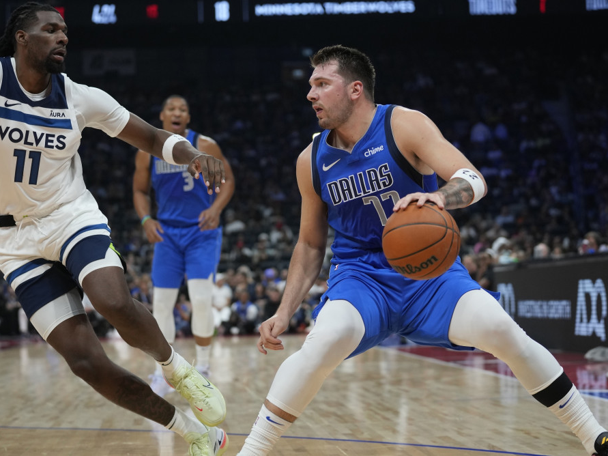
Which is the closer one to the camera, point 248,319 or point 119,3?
point 248,319

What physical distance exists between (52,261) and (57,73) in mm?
900

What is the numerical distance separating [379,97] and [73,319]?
70.0 ft

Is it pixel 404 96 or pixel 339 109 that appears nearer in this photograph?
pixel 339 109

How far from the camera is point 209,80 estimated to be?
25.2 meters

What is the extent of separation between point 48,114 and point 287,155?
19.1 m

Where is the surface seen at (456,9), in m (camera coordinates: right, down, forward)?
(3.87, -5.55, 19.33)

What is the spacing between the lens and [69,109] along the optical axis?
359 centimetres

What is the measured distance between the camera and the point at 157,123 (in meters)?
23.6

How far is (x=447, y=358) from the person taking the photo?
31.9 feet

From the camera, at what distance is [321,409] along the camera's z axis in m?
5.45

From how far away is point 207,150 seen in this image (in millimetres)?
6523

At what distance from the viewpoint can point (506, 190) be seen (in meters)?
20.3

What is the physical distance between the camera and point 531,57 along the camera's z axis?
2469 centimetres

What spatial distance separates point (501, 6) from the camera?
19.3 metres

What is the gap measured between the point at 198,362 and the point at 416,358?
12.8 ft

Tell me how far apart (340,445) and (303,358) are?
1.30 metres

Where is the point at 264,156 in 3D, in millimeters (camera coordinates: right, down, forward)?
(-1198, -2153, 22657)

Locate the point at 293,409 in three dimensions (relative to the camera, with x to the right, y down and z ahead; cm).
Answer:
(-4, 72, 297)

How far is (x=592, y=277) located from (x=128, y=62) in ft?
64.3

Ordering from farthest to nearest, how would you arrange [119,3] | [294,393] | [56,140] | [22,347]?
[119,3], [22,347], [56,140], [294,393]

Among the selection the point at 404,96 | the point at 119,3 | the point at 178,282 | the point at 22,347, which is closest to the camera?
the point at 178,282

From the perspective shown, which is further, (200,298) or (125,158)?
(125,158)
